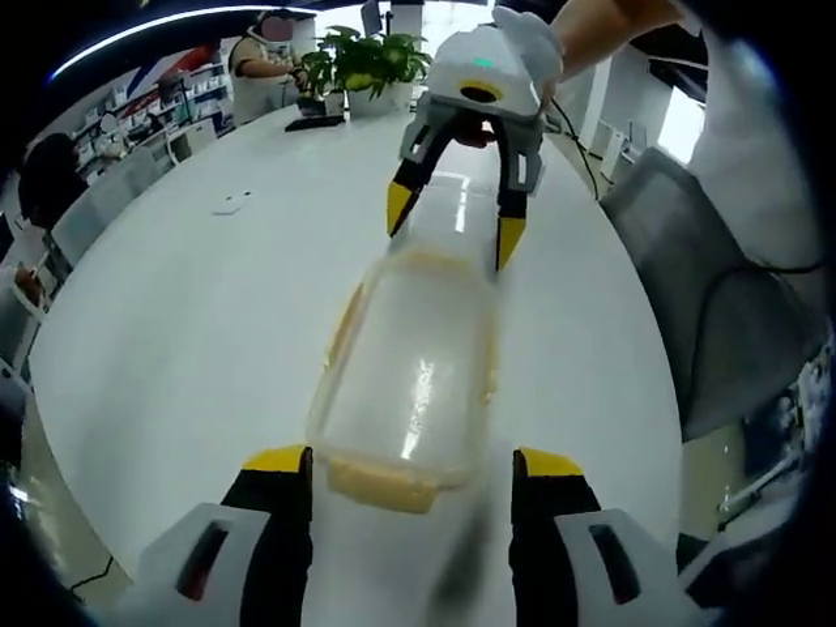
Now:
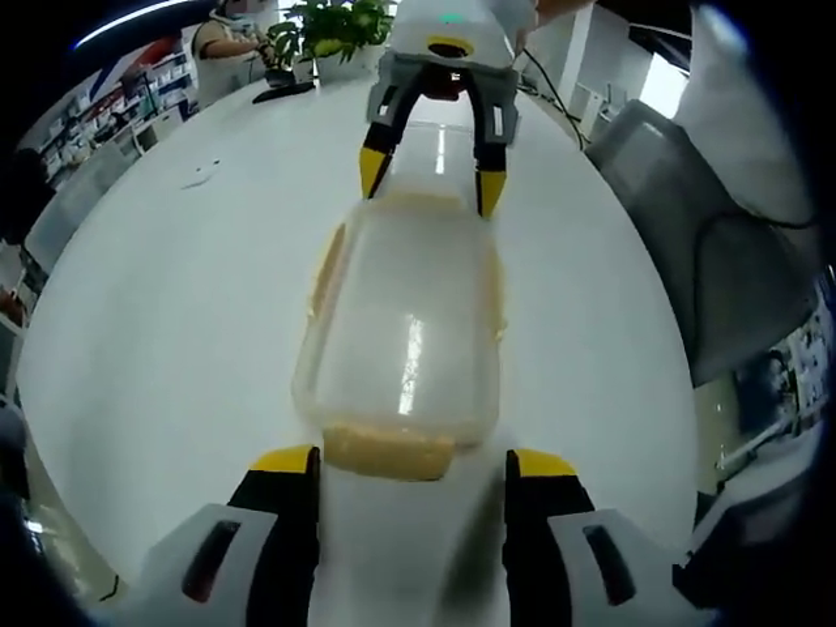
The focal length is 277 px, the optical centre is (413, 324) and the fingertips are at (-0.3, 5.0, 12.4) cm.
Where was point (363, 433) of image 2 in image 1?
[361, 470]
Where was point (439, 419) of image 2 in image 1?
[428, 465]
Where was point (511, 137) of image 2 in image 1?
[533, 186]
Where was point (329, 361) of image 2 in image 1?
[339, 405]
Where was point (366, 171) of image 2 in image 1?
[392, 209]
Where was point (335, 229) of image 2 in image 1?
[353, 290]
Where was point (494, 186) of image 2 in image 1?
[513, 234]
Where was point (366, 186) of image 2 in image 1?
[390, 224]
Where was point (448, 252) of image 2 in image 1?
[456, 314]
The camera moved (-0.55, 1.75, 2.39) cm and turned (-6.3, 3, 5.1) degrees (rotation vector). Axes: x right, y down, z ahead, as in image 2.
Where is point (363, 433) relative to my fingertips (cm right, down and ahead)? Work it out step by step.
Same point in image 1: (361, 470)
Lens distortion: too large to triangulate
Depth by eye ≈ 11.7 cm
Right of the camera ≈ -2.2 cm
Down from the camera ≈ 4.9 cm
From the fingertips = (right, down, depth) − fingertips = (-2.2, 4.9, 11.7) − (-0.3, 5.0, 12.4) = (-1.9, -0.1, -0.7) cm
Is that point where the fingertips would close? yes
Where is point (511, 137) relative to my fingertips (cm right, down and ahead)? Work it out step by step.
Same point in image 1: (533, 186)
Lens distortion: too large to triangulate
Depth by eye ≈ 15.5 cm
Right of the camera ≈ 7.0 cm
Down from the camera ≈ -13.3 cm
From the fingertips = (right, down, depth) − fingertips = (7.0, -13.3, 15.5) − (-0.3, 5.0, 12.4) = (7.3, -18.3, 3.1) cm
Is that point where the fingertips would close? no
